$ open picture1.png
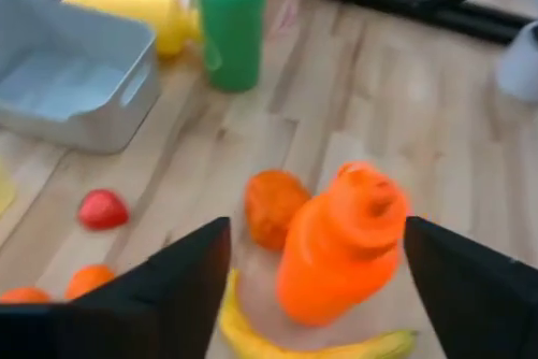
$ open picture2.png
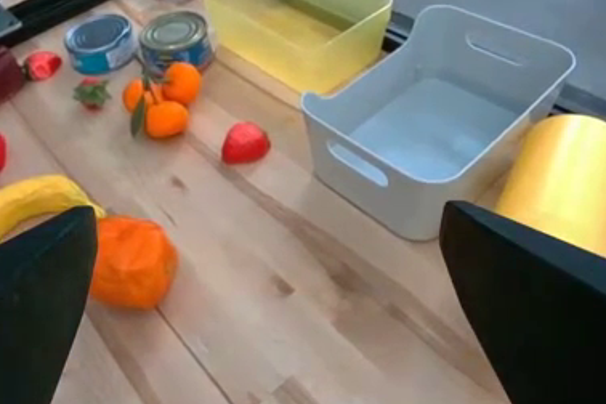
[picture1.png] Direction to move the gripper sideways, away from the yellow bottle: right.
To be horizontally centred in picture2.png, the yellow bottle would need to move left.
